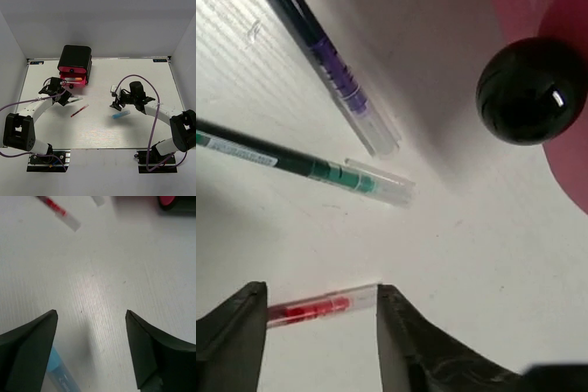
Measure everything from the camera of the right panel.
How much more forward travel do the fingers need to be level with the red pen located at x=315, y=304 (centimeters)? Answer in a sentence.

The fingertips would draw even with the red pen located at x=315, y=304 after a forward move of 5.0 cm.

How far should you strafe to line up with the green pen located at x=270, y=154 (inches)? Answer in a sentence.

The lateral shift required before the jaws line up with the green pen located at x=270, y=154 is 0.9 in to the left.

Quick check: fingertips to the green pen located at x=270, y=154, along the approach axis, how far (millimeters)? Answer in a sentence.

Only counting the approach direction, the green pen located at x=270, y=154 is forward of the fingertip plane by 66 mm.

